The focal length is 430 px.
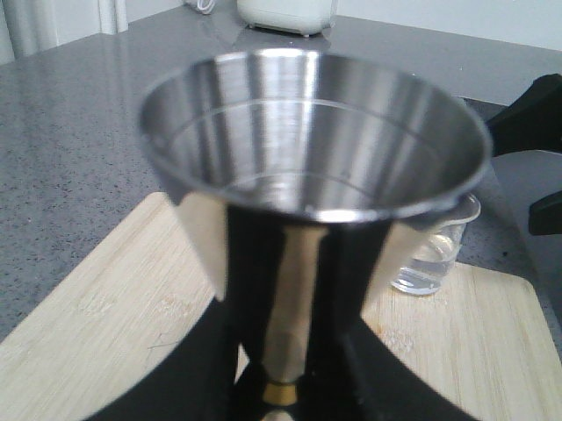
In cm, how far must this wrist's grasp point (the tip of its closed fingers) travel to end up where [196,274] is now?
15.6

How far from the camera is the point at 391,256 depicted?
6.2cm

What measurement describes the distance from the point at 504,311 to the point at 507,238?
0.122 m

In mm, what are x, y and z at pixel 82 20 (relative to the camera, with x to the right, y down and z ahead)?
(-325, -282, 714)

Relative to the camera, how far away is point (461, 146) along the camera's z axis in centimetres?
8.6

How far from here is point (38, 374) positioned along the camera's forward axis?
0.197 meters

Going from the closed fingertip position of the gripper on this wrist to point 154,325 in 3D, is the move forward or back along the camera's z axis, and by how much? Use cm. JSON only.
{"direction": "forward", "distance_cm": 11.1}

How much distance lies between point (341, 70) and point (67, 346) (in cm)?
18.9

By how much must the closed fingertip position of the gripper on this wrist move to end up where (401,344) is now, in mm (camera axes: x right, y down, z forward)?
(65, 49, 119)

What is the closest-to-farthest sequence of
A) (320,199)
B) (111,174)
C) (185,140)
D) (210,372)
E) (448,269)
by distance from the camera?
(210,372)
(185,140)
(320,199)
(448,269)
(111,174)

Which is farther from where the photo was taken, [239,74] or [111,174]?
[111,174]

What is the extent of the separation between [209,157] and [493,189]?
416 millimetres

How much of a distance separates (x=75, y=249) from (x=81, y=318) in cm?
8.3

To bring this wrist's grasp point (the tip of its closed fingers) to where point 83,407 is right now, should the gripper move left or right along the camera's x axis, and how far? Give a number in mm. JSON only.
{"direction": "left", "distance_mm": 84}

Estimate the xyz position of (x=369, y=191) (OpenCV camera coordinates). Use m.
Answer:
(0.022, 0.000, 0.109)

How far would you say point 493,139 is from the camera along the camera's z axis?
0.302m

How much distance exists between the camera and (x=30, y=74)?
21.96 inches

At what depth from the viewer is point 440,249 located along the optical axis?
25.4 centimetres

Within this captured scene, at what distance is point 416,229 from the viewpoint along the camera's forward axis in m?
0.060

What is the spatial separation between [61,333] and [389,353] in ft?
0.635

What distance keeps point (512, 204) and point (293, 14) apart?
24.81 inches

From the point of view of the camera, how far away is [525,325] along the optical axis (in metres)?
0.261

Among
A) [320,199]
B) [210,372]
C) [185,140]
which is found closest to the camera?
[210,372]

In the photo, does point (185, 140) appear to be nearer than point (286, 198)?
Yes

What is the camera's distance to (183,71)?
9.0 cm

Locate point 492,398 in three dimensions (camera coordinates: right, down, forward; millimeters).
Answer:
(104, 101, 215)

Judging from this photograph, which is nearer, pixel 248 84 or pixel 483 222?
pixel 248 84
